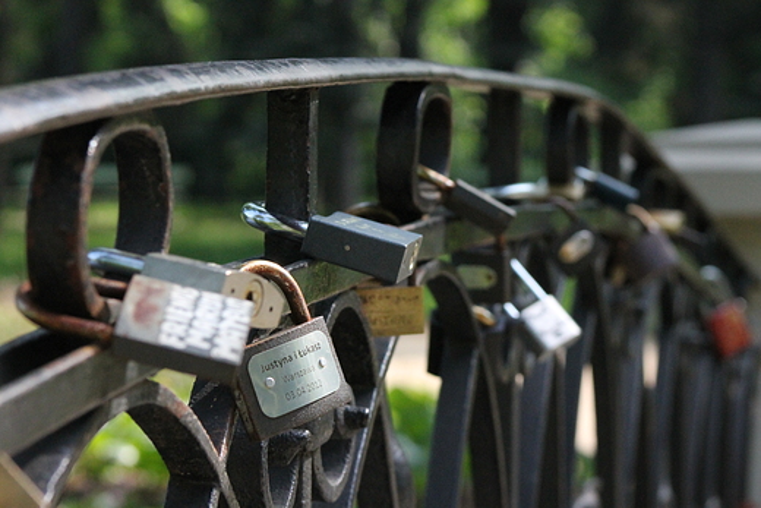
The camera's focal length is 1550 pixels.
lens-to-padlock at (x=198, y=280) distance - 60 centimetres
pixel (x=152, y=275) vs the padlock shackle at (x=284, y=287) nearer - pixel (x=152, y=275)
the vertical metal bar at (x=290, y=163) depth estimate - 73 centimetres
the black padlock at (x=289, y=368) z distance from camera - 67 centimetres
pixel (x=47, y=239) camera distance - 57 centimetres
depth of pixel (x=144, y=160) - 64 centimetres
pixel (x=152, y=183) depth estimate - 64 centimetres
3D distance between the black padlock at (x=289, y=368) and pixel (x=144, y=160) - 11 centimetres
